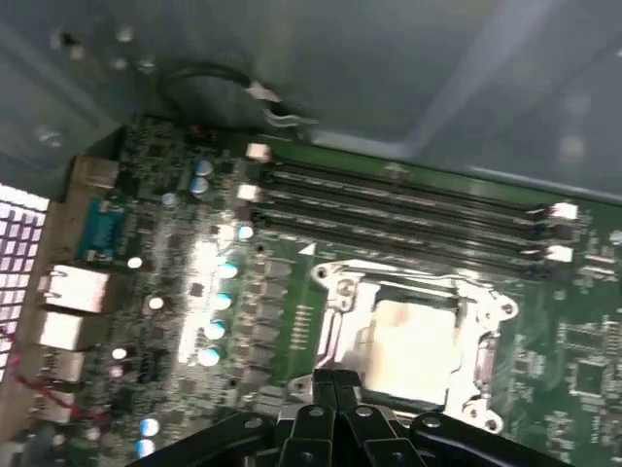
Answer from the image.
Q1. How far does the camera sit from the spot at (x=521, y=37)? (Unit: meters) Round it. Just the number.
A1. 0.10

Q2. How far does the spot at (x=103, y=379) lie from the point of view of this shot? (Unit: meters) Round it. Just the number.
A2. 0.18

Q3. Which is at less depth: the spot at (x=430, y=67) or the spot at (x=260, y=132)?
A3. spot at (x=430, y=67)

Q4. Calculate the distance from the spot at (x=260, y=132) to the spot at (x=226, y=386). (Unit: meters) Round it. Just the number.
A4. 0.13

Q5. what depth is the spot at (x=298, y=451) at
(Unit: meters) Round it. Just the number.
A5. 0.09

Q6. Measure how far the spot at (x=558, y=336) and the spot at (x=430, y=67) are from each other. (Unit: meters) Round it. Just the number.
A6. 0.15

